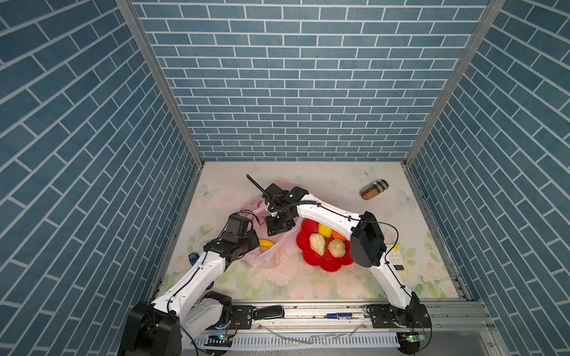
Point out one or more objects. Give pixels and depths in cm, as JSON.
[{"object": "aluminium front rail", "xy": [258, 329], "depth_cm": 73.4}, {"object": "blue pen", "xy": [346, 315], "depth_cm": 74.6}, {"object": "plaid glasses case", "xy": [379, 185], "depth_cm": 109.2}]
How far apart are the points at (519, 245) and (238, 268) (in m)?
0.93
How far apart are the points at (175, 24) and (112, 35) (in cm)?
19.8
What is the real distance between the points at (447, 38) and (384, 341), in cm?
108.6
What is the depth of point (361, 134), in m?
1.14
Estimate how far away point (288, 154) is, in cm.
123.6
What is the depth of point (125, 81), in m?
0.73
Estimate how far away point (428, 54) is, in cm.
84.1
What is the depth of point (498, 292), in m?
0.73
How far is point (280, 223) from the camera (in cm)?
76.5
